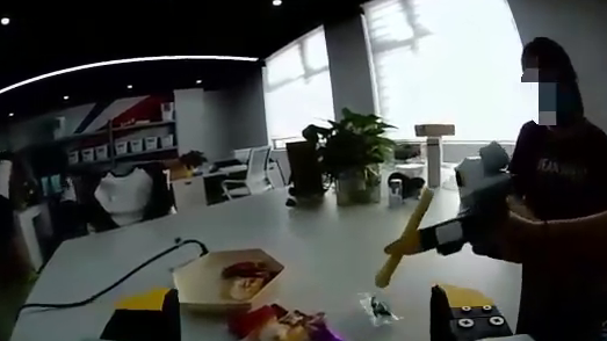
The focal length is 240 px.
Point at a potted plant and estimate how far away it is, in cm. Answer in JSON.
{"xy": [352, 147], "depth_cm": 88.5}
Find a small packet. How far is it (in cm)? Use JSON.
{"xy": [377, 310], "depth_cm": 30.3}
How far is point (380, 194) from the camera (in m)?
0.89
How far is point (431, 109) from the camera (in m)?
2.06
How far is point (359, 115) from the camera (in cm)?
91.9
